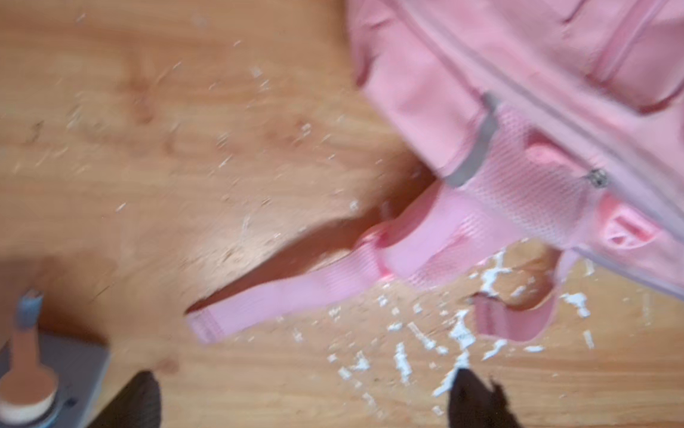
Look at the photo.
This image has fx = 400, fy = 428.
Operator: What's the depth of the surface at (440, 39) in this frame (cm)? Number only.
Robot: 19.2
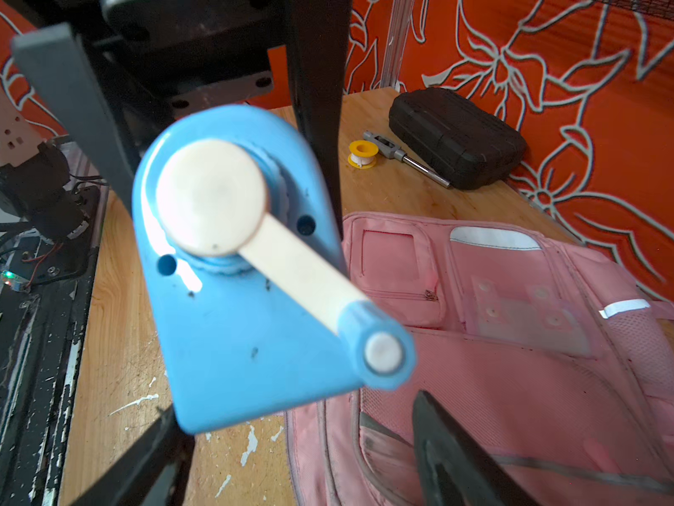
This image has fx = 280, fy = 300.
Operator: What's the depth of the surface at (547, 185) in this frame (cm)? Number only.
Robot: 54.0
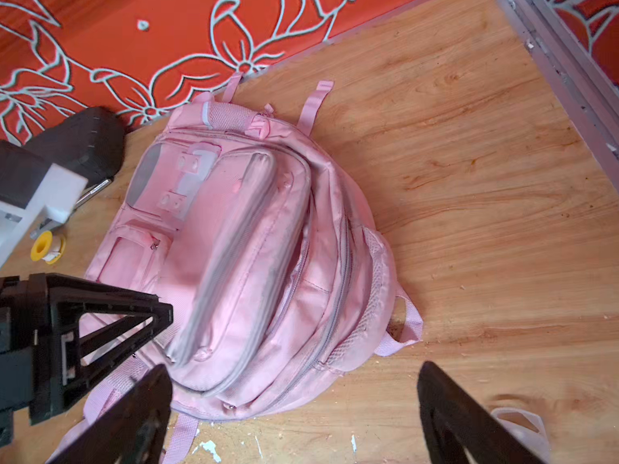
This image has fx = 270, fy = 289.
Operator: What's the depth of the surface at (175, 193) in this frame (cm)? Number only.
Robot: 38.5
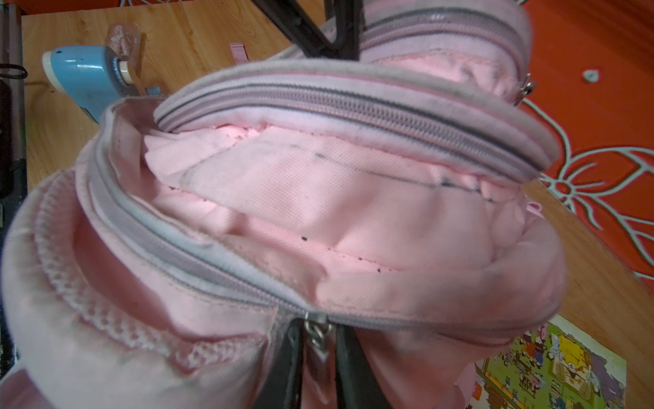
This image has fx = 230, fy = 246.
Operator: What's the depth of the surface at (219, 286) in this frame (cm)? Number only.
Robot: 9.2
